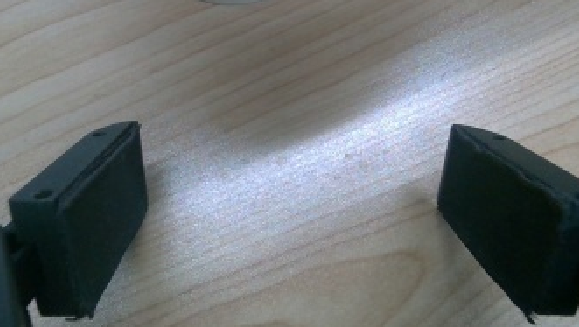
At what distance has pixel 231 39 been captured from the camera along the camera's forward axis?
130mm

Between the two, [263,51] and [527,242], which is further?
[263,51]

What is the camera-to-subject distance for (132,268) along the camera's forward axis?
0.333 feet

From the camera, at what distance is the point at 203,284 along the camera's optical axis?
3.99 inches

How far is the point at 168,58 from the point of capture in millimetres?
126

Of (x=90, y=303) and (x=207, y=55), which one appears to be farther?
(x=207, y=55)

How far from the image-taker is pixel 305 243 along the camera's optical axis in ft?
0.352

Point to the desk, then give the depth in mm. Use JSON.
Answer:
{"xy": [319, 194], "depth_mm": 113}

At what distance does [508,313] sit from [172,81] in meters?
0.119

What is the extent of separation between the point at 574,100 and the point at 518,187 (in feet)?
0.262

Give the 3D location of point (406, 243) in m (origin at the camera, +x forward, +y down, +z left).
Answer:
(0.109, 0.023, -0.033)

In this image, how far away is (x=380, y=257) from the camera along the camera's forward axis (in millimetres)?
107

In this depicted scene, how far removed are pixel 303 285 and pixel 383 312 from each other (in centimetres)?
2.2

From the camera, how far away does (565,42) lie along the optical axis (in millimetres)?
139

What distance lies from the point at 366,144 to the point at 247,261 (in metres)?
0.051

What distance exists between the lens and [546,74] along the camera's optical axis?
0.439 feet

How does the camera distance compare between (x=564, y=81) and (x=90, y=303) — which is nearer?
(x=90, y=303)

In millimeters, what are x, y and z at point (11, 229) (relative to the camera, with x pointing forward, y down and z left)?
(65, 12, 50)
